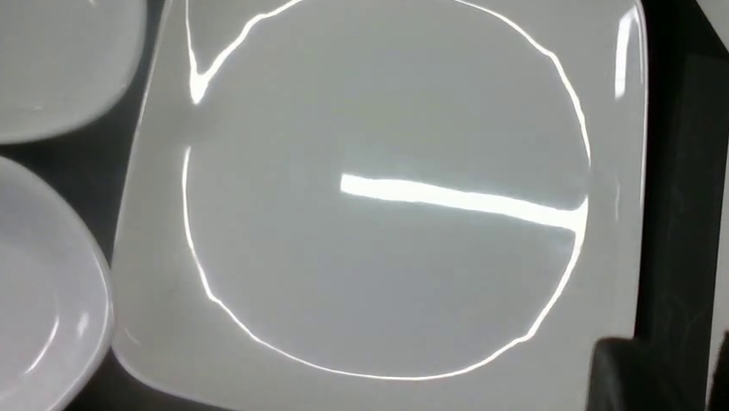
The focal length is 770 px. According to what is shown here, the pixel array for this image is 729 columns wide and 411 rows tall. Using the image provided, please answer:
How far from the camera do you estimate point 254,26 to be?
392mm

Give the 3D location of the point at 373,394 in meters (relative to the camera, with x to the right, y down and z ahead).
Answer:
(0.004, 0.085, 0.351)

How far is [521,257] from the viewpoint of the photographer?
0.365 meters

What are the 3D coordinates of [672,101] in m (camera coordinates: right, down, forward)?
(0.150, -0.051, 0.371)

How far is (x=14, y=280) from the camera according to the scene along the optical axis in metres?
0.363

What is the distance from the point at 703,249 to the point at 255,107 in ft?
0.732

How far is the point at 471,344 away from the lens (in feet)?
1.166

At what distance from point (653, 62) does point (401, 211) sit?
0.493 ft

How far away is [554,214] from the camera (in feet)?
1.212

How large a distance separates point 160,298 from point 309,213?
0.078 metres

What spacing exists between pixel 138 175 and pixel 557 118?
206mm

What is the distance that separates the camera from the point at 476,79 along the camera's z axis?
0.386 m

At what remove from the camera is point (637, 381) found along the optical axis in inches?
3.70

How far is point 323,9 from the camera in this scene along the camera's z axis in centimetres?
39.4

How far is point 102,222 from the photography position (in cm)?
37.3

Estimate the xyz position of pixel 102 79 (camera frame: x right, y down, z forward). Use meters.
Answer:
(-0.127, -0.061, 0.382)

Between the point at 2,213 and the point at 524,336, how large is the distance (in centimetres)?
24.6

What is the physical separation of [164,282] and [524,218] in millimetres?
172
